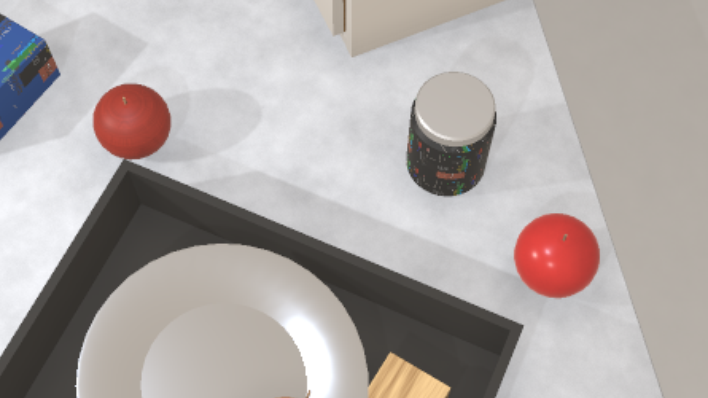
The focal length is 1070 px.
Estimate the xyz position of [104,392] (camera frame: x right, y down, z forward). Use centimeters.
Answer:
(-20.8, 16.1, 89.2)

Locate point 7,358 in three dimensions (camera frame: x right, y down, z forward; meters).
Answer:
(-0.296, 0.136, 0.917)

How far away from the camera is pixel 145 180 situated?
1000 millimetres

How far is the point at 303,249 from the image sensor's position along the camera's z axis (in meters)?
0.98

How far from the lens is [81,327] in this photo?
3.298ft

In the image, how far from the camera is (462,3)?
1.14m

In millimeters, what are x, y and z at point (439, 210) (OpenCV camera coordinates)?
(86, 12, 1063)

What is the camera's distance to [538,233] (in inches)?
38.50

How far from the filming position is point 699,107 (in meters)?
2.02

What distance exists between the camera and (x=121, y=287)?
928 millimetres

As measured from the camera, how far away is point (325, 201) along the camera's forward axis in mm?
1067

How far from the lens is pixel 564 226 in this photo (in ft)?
3.20
